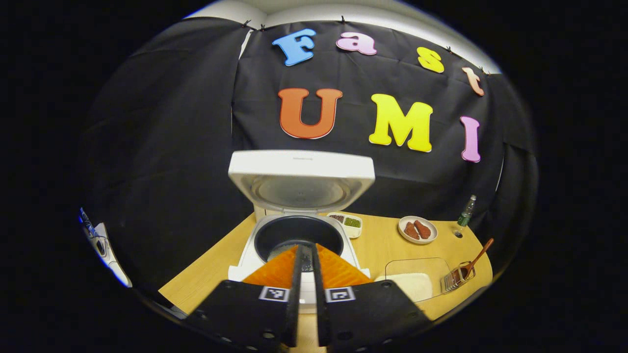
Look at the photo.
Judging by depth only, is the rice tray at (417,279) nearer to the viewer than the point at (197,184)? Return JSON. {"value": true}
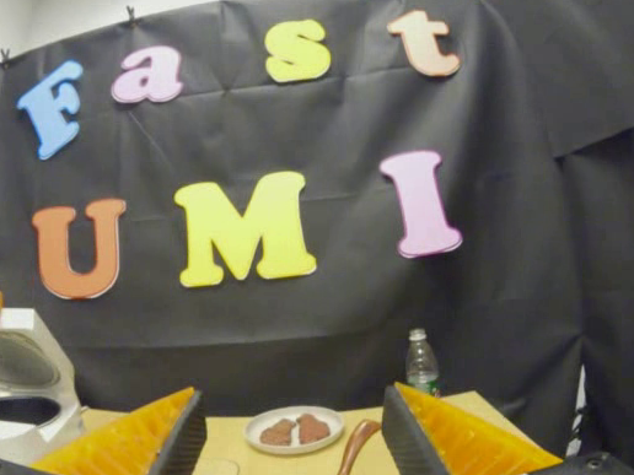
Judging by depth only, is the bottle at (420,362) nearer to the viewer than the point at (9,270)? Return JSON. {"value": true}
